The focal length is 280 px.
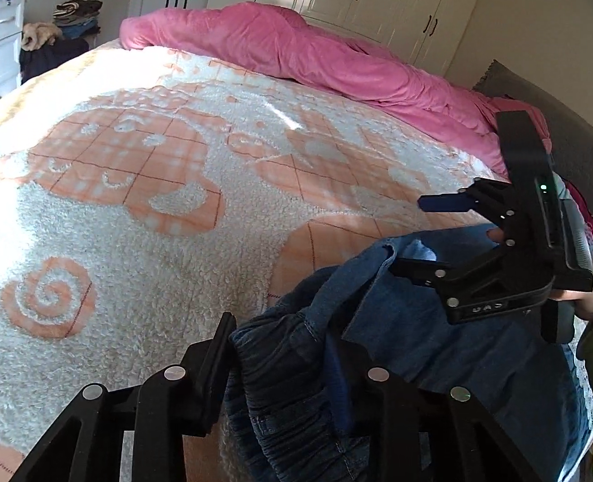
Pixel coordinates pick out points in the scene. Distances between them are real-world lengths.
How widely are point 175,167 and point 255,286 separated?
0.137m

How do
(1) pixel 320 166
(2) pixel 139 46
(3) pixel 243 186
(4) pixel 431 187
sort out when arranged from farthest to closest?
(2) pixel 139 46, (4) pixel 431 187, (1) pixel 320 166, (3) pixel 243 186

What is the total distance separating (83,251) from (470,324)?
0.933 feet

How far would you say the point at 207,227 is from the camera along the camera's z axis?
0.195 m

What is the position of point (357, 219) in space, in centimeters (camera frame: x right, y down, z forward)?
(5.9, -2.1, 26.5)

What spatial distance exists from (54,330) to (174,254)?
0.309ft

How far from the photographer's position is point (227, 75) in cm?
45.3

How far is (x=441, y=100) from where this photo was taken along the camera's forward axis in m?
0.702

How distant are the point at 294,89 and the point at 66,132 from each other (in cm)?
44.9

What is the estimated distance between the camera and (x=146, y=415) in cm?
5.1

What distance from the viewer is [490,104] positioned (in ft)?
2.844

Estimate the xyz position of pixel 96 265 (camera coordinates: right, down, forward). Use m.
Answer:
(-0.126, 0.014, 0.144)

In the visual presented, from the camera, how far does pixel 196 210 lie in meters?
0.203

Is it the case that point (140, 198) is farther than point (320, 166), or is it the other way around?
point (320, 166)

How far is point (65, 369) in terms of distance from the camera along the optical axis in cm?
9.6

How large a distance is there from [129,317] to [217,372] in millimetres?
87

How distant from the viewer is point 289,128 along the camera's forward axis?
1.195ft

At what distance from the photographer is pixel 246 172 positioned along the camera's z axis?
25.8 cm

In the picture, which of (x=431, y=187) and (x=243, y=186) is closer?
(x=243, y=186)

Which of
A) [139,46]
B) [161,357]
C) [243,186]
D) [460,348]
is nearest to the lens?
[161,357]

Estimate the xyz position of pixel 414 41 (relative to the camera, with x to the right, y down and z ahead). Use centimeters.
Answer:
(117.6, -193.0, 202.3)

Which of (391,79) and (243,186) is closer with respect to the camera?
(243,186)

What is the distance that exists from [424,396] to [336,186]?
250 millimetres
